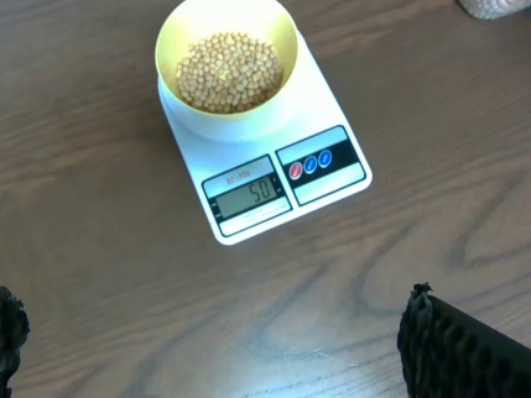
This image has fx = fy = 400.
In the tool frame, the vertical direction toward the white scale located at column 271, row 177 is down.
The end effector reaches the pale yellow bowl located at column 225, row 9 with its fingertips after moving 0.9 centimeters right, 4.8 centimeters up and 31.4 centimeters forward.
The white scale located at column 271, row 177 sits 36.2 centimeters from the camera.
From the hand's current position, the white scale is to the right.
